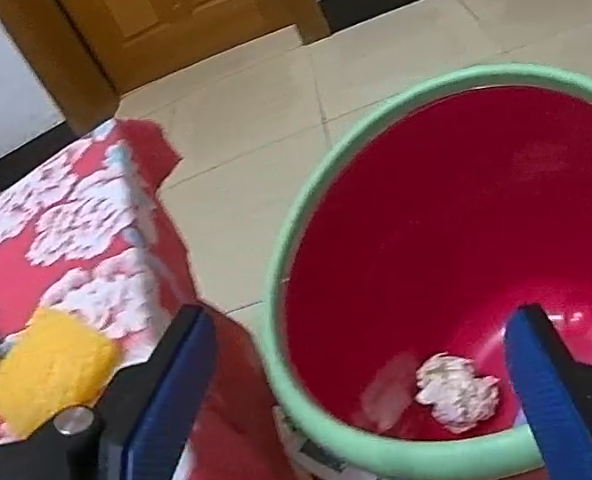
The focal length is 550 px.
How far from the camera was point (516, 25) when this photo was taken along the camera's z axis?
4.300ft

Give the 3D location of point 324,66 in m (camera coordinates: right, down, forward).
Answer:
(0.079, -0.511, 1.558)

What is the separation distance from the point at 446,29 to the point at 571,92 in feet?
4.195

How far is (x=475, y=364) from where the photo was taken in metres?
0.463

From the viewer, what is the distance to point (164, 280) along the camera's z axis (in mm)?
360

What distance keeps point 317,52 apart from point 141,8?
0.709 meters

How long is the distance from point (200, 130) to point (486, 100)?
1.373 m

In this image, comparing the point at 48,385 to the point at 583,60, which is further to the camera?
the point at 583,60

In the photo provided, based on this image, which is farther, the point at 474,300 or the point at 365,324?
the point at 474,300

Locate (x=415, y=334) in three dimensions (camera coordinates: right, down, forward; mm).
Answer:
(100, 82, 456)

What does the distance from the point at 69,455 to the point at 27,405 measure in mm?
226

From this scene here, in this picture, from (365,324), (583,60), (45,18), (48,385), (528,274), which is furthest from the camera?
(45,18)

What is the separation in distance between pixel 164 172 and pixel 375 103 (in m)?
0.883

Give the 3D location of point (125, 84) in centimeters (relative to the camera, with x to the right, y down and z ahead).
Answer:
(-69.0, -59.9, 203.9)

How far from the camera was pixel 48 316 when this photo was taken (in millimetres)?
313

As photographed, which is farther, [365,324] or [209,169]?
[209,169]

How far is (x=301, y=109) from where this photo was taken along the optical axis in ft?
4.764

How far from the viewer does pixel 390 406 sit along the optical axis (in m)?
0.413

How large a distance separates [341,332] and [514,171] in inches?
6.60

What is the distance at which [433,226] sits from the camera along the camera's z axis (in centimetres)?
41.0

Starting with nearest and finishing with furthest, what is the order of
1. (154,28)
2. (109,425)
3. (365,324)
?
(109,425), (365,324), (154,28)

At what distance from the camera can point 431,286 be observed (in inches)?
17.51

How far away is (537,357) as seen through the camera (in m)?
0.098
